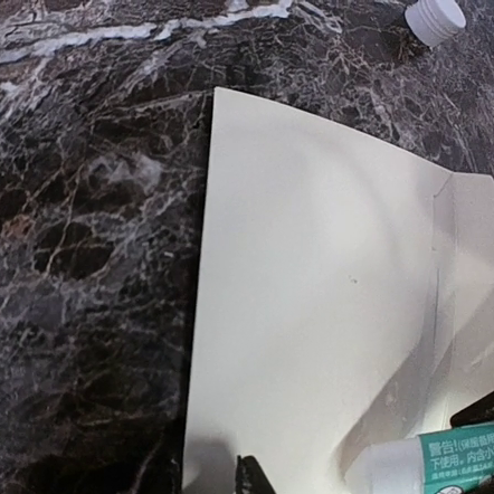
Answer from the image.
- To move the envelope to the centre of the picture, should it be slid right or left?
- left
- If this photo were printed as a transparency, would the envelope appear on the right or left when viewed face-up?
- right
